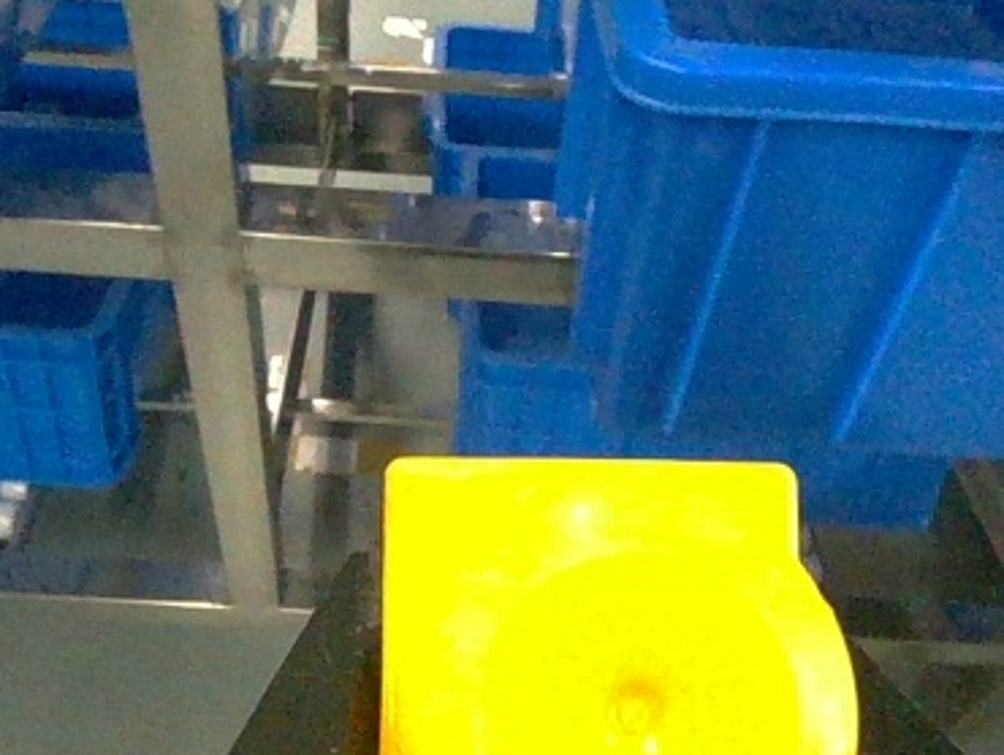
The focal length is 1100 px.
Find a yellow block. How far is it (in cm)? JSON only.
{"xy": [606, 753], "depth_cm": 6.5}
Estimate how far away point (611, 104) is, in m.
0.368
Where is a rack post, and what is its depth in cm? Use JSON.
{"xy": [188, 139], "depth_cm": 49.5}
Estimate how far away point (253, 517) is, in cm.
75.8
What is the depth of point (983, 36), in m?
0.755
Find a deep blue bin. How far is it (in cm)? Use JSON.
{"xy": [915, 139], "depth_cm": 33.9}
